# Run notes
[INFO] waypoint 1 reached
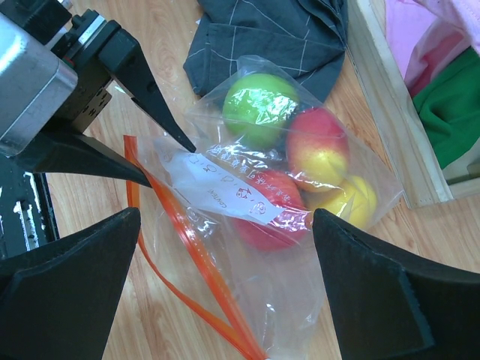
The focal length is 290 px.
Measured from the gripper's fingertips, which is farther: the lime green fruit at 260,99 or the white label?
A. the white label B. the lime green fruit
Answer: B
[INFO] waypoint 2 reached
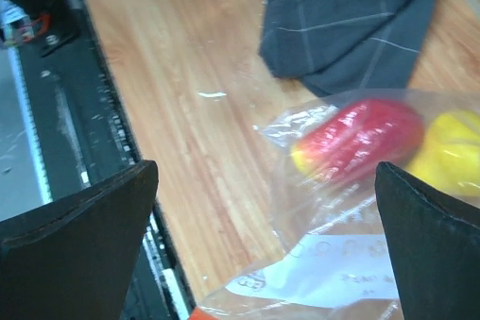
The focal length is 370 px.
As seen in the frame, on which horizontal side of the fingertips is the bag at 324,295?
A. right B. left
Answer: A
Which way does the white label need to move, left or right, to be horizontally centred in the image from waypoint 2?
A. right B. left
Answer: B
